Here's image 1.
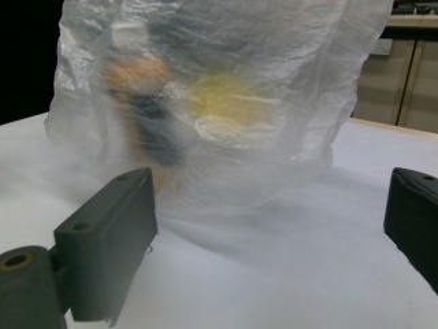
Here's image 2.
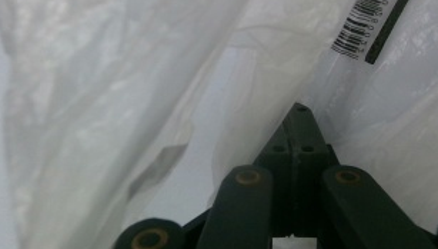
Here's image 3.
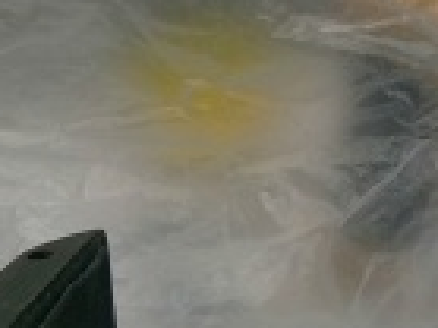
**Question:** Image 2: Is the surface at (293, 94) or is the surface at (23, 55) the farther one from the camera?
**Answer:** surface at (23, 55)

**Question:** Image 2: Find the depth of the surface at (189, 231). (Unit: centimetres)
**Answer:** 6.5

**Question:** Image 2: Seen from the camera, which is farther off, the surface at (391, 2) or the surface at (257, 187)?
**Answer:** surface at (391, 2)

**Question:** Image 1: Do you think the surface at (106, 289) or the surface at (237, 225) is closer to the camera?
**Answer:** surface at (106, 289)

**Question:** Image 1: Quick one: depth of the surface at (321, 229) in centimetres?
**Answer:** 25.5

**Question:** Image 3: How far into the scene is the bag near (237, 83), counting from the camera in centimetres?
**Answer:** 20.1

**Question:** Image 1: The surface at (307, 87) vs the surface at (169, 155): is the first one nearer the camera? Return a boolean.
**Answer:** true

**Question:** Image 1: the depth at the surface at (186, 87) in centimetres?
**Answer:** 24.4

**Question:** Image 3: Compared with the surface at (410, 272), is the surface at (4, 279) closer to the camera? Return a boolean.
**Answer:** true

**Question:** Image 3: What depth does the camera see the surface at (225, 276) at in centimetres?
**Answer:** 20.9

